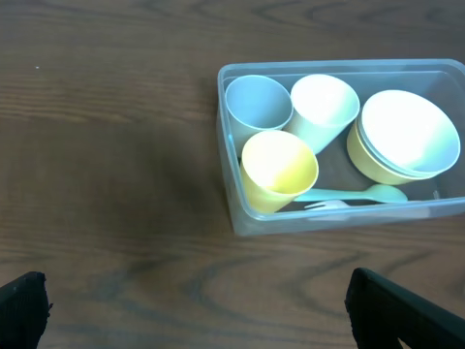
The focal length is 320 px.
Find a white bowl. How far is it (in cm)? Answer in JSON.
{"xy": [409, 134], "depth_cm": 40.8}
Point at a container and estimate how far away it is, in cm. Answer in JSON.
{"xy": [442, 202], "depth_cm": 29.9}
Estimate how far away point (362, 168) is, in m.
0.40
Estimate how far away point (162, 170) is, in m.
0.40
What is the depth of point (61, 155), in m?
0.40
